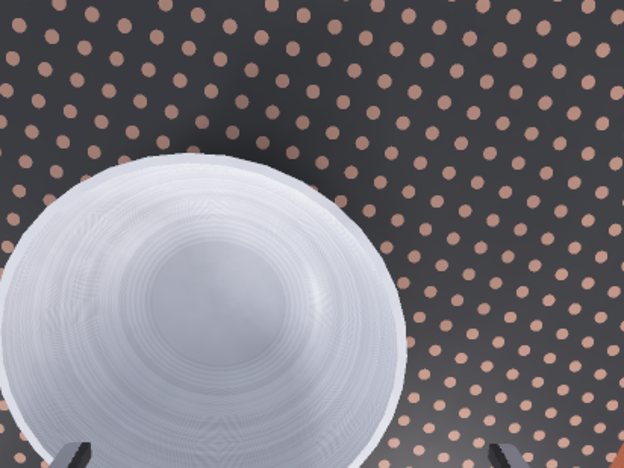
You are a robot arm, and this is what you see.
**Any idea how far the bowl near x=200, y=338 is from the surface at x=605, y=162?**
0.173 m

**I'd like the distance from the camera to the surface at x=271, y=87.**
0.199 m

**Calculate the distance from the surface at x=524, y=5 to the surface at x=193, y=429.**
0.204 m

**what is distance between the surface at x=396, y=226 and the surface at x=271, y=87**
0.072 m

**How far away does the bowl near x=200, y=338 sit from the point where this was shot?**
0.221 m

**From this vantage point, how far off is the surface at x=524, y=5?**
0.194 m

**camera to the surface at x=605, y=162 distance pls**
0.211 m

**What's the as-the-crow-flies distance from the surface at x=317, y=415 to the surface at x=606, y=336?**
0.126 m

